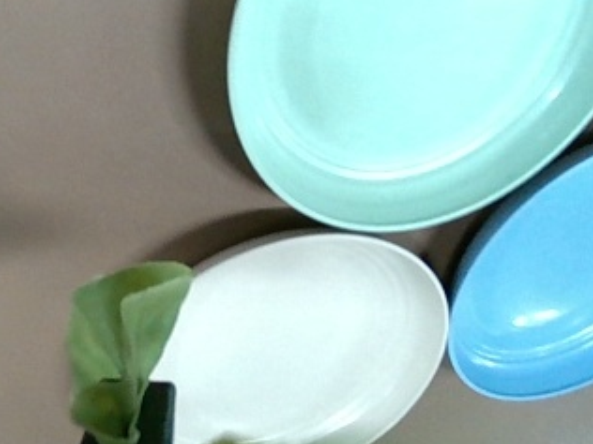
**Question:** What's the straight distance from the beige-pink plate at (306, 353) over to pixel (51, 197) in cm? Digits only.
**Answer:** 18.2

**Question:** What's the straight distance from pixel (364, 429) over to the lettuce at (122, 334) in cm? Digits only.
**Answer:** 35.9

**Question:** What's the straight distance from pixel (338, 345) over to pixel (156, 158) in cm? Digits only.
**Answer:** 17.2

**Question:** What's the straight distance from pixel (464, 214) over to pixel (558, 222) in cm? Digits only.
**Answer:** 6.2

**Question:** 60 centimetres: is pixel (15, 313) farther than that from the camera? Write 1 for yes and 0 for no.
**Answer:** 0

**Question:** The beige-pink plate at (306, 353) is how far from the camera in cm? Digits only.
**Answer:** 42.6

**Question:** Find the distance between pixel (558, 222) and the camera. Use cm. Digits only.
**Answer:** 44.2

**Question:** Of the lettuce at (122, 334) and pixel (364, 429), which has the smaller depth?
**Answer:** lettuce at (122, 334)

